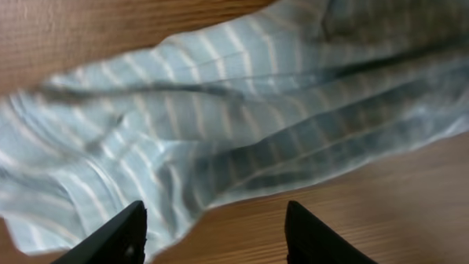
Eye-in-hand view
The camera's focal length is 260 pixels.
<question>Where is the garment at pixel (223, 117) vertically relative to where my hand is pointing, in the wrist camera image? [centimeters]</question>
<answer>Up: 2.3 cm.</answer>
